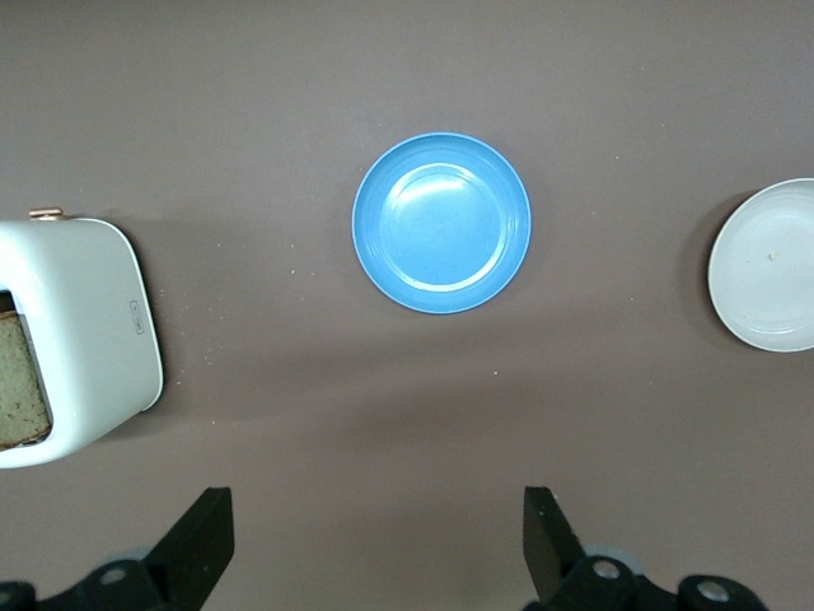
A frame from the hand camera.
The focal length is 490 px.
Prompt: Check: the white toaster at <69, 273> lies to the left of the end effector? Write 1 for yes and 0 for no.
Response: 1

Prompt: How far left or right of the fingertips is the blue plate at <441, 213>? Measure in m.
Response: Looks like 0.044m to the right.

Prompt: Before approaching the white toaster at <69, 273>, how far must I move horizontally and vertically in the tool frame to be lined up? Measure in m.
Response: Shift 0.303m to the left and 0.072m up.

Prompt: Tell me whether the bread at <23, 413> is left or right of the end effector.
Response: For the bread at <23, 413>, it's left.

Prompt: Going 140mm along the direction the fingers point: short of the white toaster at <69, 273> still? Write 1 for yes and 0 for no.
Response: 1

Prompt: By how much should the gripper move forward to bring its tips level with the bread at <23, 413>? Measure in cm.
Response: 26.6cm from the fingertips.

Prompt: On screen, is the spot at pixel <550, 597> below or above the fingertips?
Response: In the photo, the spot at pixel <550, 597> is below the fingertips.

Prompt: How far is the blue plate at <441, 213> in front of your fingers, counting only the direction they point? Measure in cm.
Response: It's 40.6cm.

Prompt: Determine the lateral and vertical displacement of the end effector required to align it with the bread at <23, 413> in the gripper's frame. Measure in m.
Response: Go 0.335m to the left and 0.052m down.

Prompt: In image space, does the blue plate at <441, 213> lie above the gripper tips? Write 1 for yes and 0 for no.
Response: 1.

